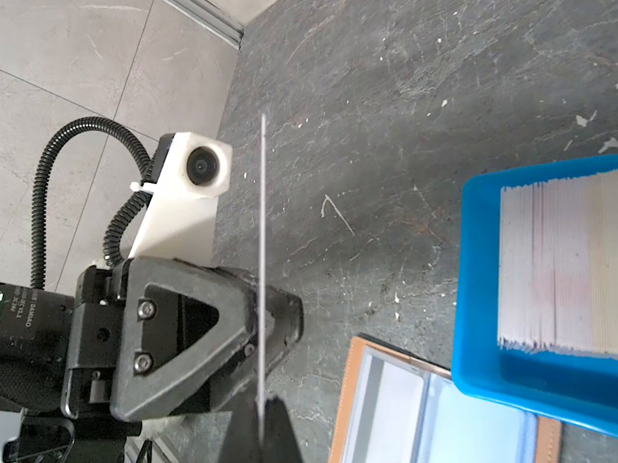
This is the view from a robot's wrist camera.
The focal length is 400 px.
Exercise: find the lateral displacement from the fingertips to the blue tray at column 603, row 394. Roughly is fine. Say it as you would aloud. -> nineteen centimetres to the right
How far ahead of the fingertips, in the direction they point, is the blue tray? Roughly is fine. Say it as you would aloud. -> nine centimetres
